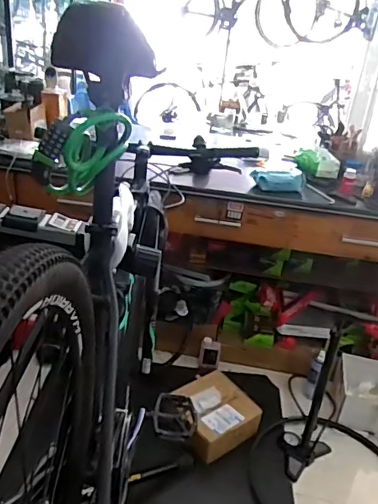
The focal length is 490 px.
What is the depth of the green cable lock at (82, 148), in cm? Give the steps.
Edge pixels: (34, 152), (125, 152)
True span ≈ 13.2 cm
Span in the image = 125 - 34 = 91 px
Depth = focal length · true span / span in the image = 490 · 13.2 / 91 = 71.1 cm
